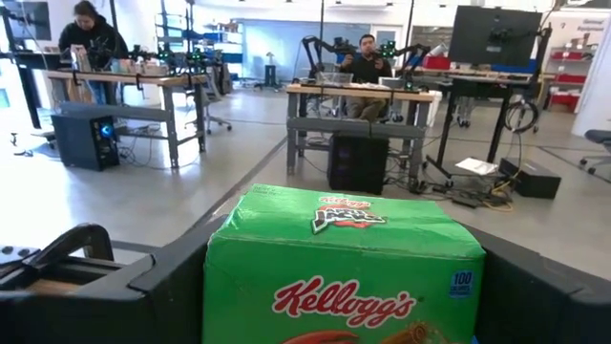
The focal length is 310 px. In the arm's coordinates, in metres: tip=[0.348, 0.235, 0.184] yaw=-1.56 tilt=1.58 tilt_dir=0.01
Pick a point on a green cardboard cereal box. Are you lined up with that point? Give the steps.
Green cardboard cereal box: pixel (343, 268)
Where the gripper would land if lowered straight down: (336, 228)
Gap right in the image ≈ -0.003 m
Gap up in the image ≈ -0.033 m
Image right, in the arm's axes = (cos(yaw), sin(yaw)) = (cos(-1.56), sin(-1.56)) = (0.011, -1.000)
Image up, in the arm's axes = (-sin(yaw), cos(yaw)) = (1.000, 0.011)
Move = gap right × image right + gap up × image up = -0.003 × (0.011, -1.000) + (-0.033) × (1.000, 0.011) = (-0.033, 0.003) m
Goal = tip + move = (0.348, 0.235) + (-0.033, 0.003) = (0.315, 0.238) m
Length of the move = √((-0.033)² + 0.003²) = 0.033 m
Lined up (within 0.02 m)? 0.033 ≥ 0.02, so no
